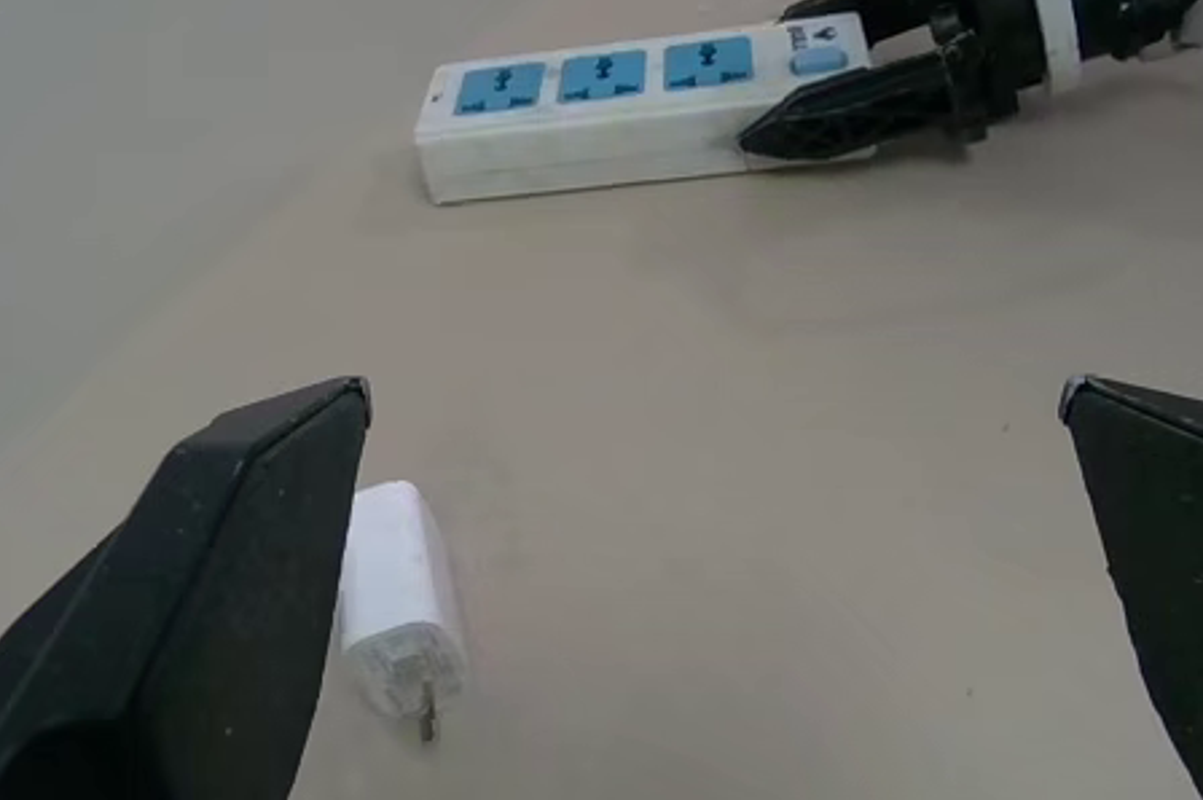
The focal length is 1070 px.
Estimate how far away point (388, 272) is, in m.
0.391
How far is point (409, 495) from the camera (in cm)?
26.5
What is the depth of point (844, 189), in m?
0.381
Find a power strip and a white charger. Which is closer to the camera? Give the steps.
Power strip: at (613, 116), depth ≈ 38.5 cm
White charger: at (401, 605), depth ≈ 24.3 cm
Comparison: 24.3 < 38.5
Answer: white charger
